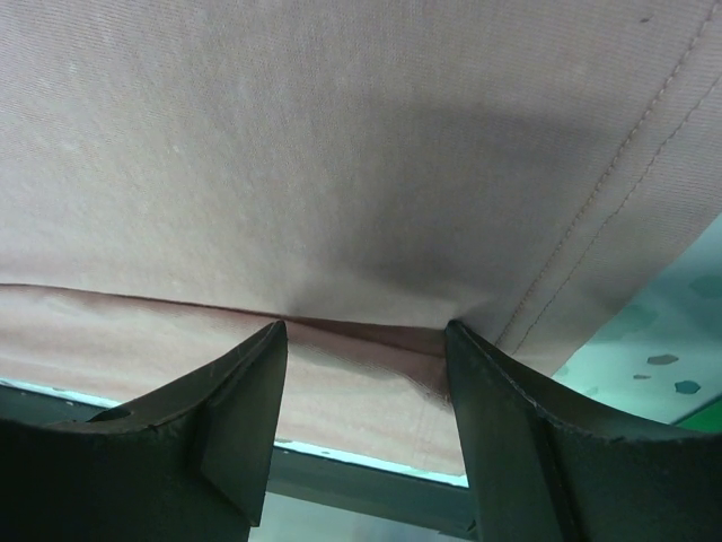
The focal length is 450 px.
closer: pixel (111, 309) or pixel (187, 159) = pixel (187, 159)
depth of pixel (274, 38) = 0.085 meters
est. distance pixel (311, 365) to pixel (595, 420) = 0.118 meters
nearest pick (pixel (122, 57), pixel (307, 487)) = pixel (122, 57)
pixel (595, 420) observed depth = 0.069 meters
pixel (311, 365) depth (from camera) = 0.171 meters
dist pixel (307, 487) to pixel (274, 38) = 0.330 meters
